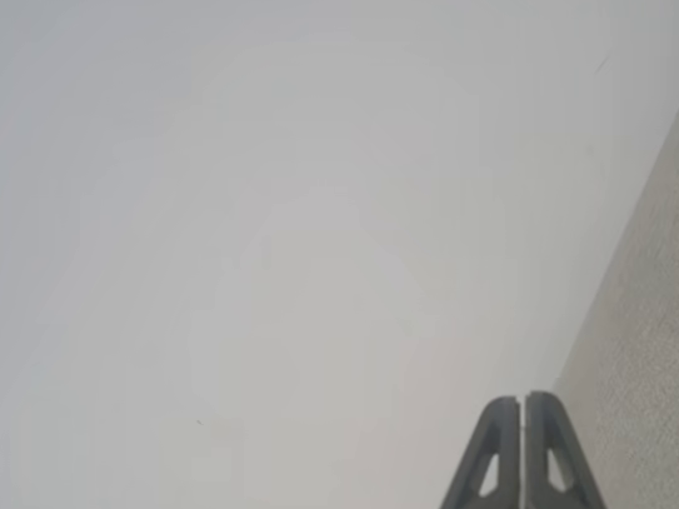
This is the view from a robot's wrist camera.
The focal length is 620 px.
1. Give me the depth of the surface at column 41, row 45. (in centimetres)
51.2
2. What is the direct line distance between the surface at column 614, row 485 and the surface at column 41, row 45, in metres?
0.483
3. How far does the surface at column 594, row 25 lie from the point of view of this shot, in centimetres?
47.4
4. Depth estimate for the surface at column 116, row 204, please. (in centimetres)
56.3
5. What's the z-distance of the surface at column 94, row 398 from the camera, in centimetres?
65.5
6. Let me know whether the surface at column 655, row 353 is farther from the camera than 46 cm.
No
